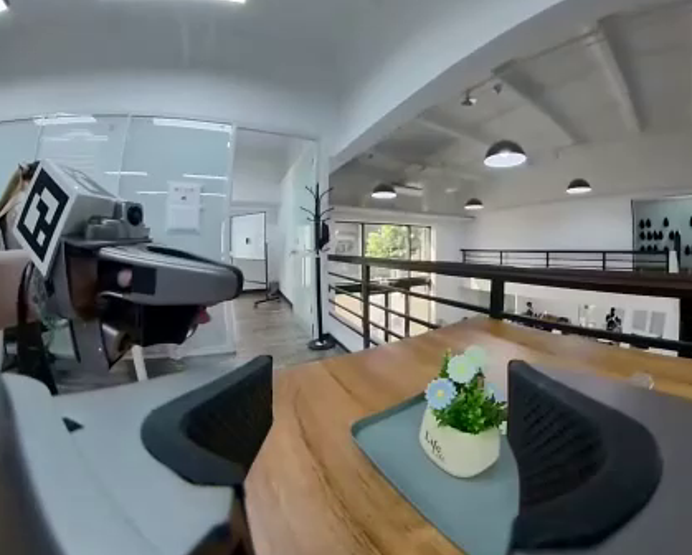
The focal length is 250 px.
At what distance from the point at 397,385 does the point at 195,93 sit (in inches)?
122.93

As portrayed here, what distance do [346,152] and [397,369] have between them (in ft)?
8.043

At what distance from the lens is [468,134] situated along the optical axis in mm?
4065

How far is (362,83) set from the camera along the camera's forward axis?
6.783 feet

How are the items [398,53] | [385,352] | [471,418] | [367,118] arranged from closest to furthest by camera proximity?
[471,418] → [385,352] → [398,53] → [367,118]

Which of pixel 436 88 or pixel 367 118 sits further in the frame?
pixel 367 118

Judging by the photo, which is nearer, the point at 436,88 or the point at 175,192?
the point at 436,88

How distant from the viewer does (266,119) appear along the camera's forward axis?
2.404 metres

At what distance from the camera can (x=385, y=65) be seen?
1.669 metres

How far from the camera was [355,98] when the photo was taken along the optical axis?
2193mm

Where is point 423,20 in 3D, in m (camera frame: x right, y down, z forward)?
(0.482, -1.827, 1.184)

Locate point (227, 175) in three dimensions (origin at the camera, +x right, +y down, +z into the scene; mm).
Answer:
(-1240, -998, 2362)

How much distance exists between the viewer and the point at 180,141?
213.4cm

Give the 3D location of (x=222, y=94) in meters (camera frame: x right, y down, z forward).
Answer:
(-1.398, -1.876, 2.181)

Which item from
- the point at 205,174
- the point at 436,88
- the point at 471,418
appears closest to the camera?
the point at 471,418

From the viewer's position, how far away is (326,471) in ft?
1.092

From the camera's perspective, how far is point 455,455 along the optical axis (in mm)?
293

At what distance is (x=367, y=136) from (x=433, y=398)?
2.291m

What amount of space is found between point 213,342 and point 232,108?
2465 mm

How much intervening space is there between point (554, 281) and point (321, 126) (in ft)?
9.292

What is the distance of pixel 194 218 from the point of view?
2275mm

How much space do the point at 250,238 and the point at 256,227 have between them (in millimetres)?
313

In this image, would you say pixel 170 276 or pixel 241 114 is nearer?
pixel 170 276
